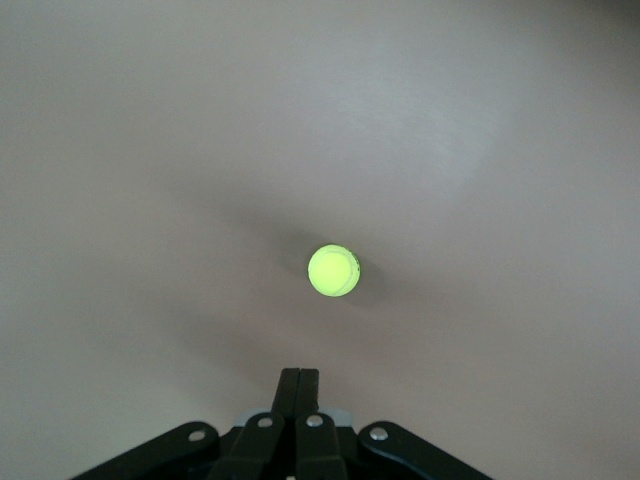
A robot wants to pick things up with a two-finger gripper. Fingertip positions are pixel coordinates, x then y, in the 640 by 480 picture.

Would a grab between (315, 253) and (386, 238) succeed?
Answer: No

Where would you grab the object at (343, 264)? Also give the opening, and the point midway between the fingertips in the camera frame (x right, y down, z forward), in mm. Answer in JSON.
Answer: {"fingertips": [[302, 260], [366, 276]], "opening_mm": 82, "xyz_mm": [14, 30, 483]}

